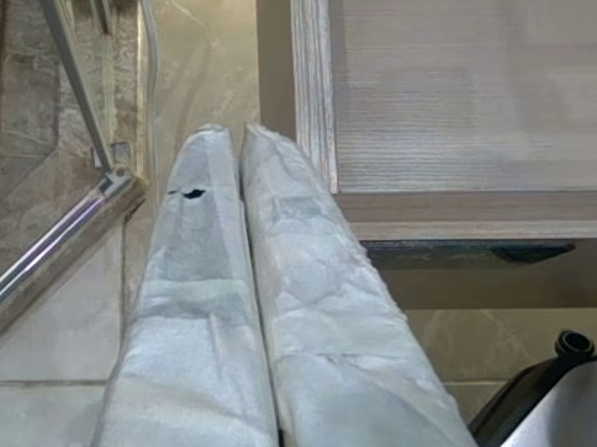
I'm wondering how far pixel 450,14 is from pixel 69,154.
(A) 26.0 cm
(B) 41.4 cm
-> (A) 26.0 cm
does pixel 341,42 sit closer to the lens than pixel 69,154 does
(A) No
(B) Yes
-> (B) Yes
what is distance of pixel 450,14 to the camera
(A) 40.5 cm
(B) 61.0 cm
-> (A) 40.5 cm
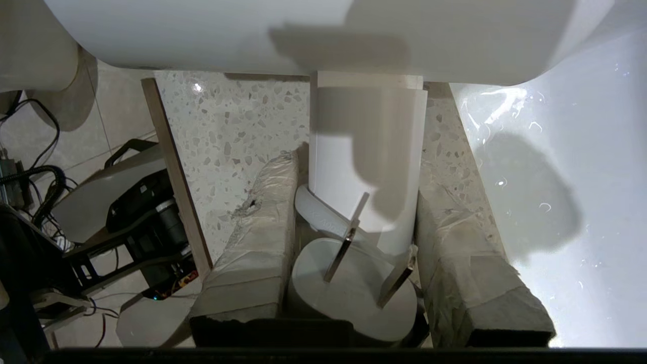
I'm wondering how far pixel 167,84 is from pixel 105,181.
(A) 28.0 cm
(B) 46.4 cm
-> (B) 46.4 cm
what is distance of pixel 92,187 to the camera
(A) 175.1 cm
(B) 632.7 cm
(C) 92.1 cm
(D) 332.9 cm
-> (C) 92.1 cm
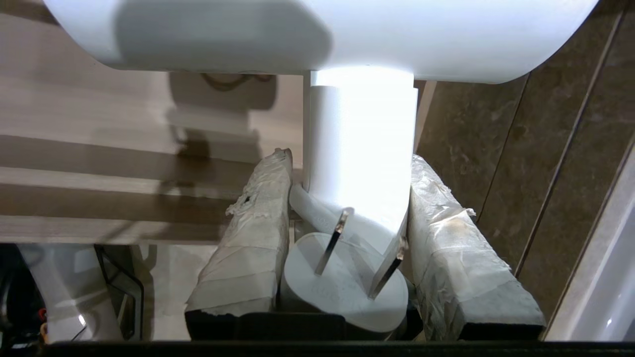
I'm wondering how far pixel 52,95 is from pixel 571,188.
(A) 70.0 cm
(B) 40.9 cm
-> (A) 70.0 cm
what is distance of pixel 41,76 to the camera
(A) 73.7 cm
(B) 26.7 cm
(C) 44.4 cm
-> (C) 44.4 cm
